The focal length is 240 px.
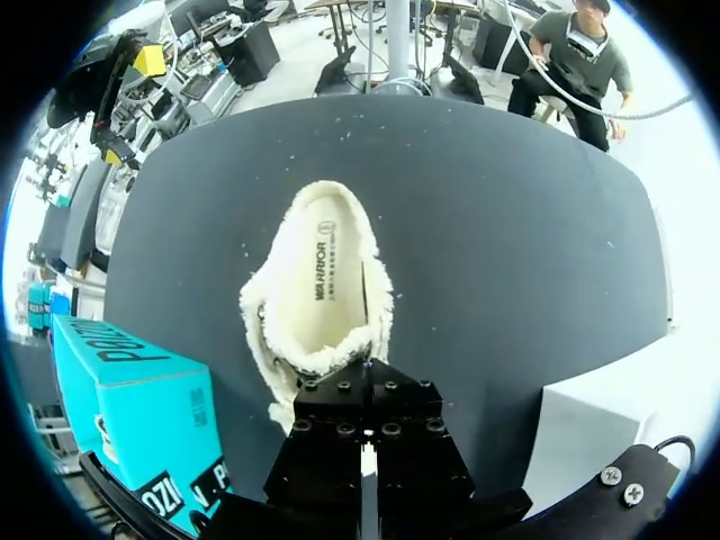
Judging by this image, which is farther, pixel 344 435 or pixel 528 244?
pixel 528 244

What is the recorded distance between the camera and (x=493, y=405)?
18.8 centimetres

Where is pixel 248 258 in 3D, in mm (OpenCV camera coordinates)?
(-132, -20, 242)

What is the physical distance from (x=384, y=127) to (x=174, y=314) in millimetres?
369

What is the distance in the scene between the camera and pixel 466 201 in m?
0.229

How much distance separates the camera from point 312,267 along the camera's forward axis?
17.9 cm

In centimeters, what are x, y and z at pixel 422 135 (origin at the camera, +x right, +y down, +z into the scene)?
(6.9, -17.3, 25.1)

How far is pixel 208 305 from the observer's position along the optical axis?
237 mm

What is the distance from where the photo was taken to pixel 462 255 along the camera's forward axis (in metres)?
0.219

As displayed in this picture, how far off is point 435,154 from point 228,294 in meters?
0.286

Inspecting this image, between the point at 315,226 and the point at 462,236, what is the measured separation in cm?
14.2

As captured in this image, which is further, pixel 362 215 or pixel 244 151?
pixel 244 151

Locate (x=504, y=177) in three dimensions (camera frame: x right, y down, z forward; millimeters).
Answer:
(164, -118, 231)

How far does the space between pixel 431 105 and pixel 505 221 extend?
0.637ft

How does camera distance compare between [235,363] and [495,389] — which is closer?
[495,389]

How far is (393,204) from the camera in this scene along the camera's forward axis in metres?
0.236

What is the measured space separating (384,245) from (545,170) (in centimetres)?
24.9

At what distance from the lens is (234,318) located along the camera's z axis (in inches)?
9.06

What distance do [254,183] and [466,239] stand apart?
0.256 m

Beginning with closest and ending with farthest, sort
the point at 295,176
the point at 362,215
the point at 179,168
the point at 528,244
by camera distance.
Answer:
1. the point at 362,215
2. the point at 528,244
3. the point at 295,176
4. the point at 179,168

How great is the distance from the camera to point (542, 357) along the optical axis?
190 millimetres

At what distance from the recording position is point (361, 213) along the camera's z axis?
0.183 m

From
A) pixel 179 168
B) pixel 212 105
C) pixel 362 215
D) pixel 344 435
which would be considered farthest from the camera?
pixel 212 105
